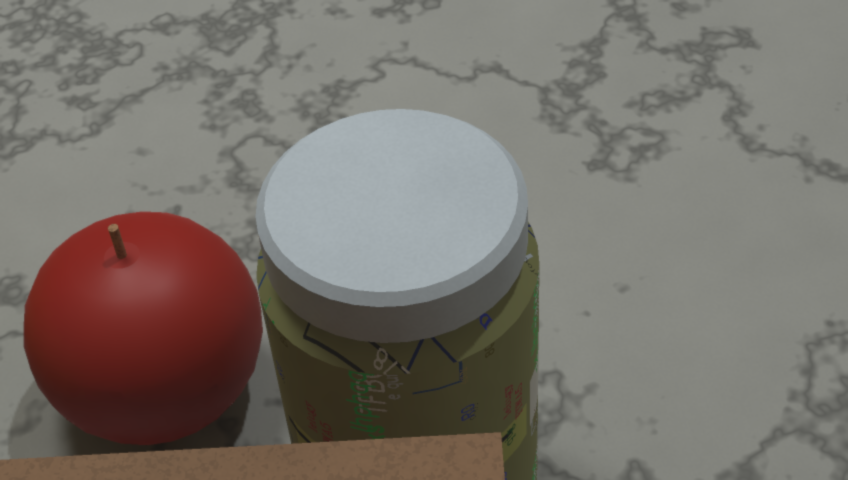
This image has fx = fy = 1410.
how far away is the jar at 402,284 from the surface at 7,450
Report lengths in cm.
16.7
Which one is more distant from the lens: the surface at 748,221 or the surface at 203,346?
surface at 748,221
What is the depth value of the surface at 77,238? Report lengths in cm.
36.2
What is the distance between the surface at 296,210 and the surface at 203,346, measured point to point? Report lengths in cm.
8.0
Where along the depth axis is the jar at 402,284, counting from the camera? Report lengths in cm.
26.7
